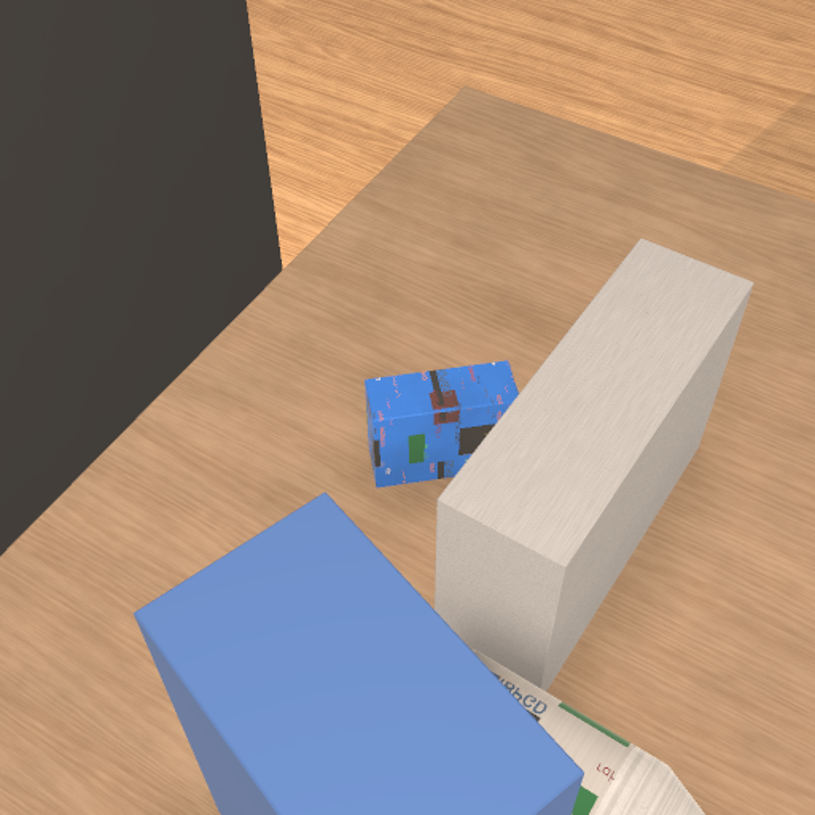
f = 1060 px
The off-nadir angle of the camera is 40 degrees.
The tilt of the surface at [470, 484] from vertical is 90 degrees.
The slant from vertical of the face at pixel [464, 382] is 90 degrees.
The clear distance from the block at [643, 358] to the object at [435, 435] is 1 inch.
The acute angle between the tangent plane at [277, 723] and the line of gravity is 90 degrees.
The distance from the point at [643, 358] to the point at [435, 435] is 5 inches.
